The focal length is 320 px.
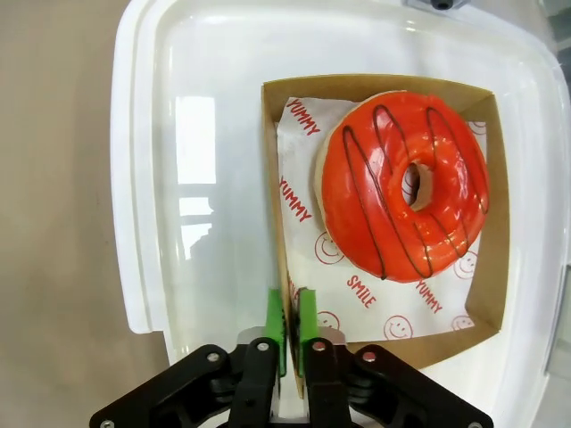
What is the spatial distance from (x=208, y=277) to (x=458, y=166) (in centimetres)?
13.2

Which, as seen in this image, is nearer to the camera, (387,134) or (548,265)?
(387,134)

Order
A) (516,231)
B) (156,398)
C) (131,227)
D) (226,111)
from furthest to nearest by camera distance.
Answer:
(516,231), (226,111), (131,227), (156,398)

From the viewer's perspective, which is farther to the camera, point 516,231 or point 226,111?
point 516,231

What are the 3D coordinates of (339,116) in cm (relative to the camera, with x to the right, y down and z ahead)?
(2.7, -5.3, 15.6)

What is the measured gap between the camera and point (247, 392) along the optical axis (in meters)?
0.082

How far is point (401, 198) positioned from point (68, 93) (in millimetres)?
181

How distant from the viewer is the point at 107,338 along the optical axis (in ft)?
0.512

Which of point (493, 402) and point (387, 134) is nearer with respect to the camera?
point (387, 134)

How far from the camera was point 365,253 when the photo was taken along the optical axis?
13.7cm

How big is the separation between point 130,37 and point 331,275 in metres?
0.155

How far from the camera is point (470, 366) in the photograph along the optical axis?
0.644 ft

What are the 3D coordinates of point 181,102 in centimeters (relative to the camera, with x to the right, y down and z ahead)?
(-5.1, -5.8, 14.4)

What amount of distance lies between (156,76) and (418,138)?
0.123 m

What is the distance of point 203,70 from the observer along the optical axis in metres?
0.144

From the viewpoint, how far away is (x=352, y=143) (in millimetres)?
130

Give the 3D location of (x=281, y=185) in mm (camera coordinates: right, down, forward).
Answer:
(-2, -18, 157)

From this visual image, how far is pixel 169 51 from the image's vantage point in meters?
0.134

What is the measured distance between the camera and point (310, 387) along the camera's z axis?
0.273 ft

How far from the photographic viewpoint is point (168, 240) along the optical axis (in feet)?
0.477

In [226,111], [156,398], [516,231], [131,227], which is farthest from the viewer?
[516,231]

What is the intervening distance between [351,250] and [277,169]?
0.173ft

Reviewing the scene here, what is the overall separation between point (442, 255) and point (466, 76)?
0.404 ft
